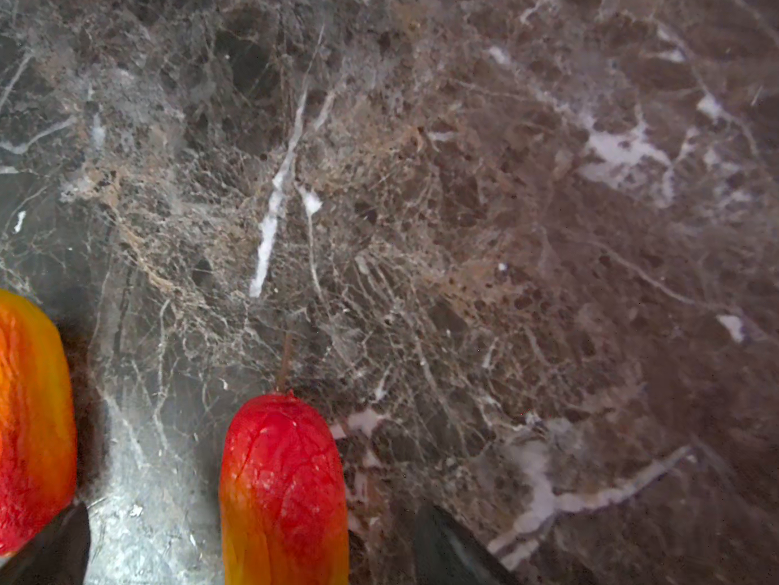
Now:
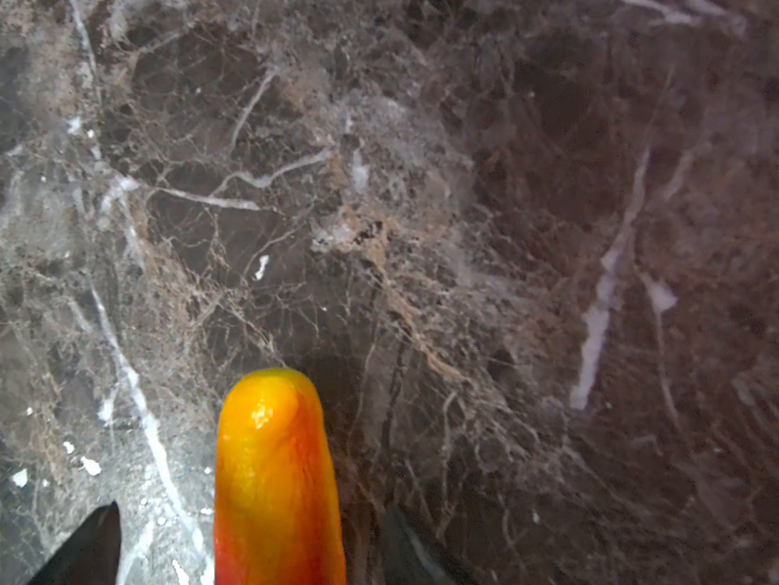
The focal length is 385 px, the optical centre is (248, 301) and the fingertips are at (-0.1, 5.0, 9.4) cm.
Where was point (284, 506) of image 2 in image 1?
out of view
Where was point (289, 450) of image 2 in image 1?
out of view
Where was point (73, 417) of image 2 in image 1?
out of view
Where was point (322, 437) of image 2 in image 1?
[50, 347]
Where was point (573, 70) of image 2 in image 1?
[256, 35]
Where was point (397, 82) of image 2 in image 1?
[128, 55]
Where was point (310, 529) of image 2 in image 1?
[9, 408]
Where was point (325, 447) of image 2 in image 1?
[54, 355]
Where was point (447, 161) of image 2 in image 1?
[165, 116]
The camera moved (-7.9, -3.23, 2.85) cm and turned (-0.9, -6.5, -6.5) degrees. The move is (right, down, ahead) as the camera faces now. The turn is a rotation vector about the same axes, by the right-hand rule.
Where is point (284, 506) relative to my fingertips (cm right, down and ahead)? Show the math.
In image 1: out of view, so can't triangulate
Depth ≈ 9.6 cm
Right of the camera ≈ 0.9 cm
Down from the camera ≈ 4.8 cm
Offset = (right, down, depth) − fingertips = (0.9, 4.8, 9.6) − (-0.1, 5.0, 9.4) = (1.0, -0.2, 0.2) cm
Would the fingertips close on that exact spot? yes
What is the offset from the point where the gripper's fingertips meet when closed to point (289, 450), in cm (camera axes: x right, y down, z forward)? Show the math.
In image 1: out of view, so can't triangulate
Depth ≈ 9.8 cm
Right of the camera ≈ 1.1 cm
Down from the camera ≈ 3.6 cm
Offset = (right, down, depth) − fingertips = (1.1, 3.6, 9.8) − (-0.1, 5.0, 9.4) = (1.2, -1.4, 0.4) cm
Would the fingertips close on that exact spot? maybe
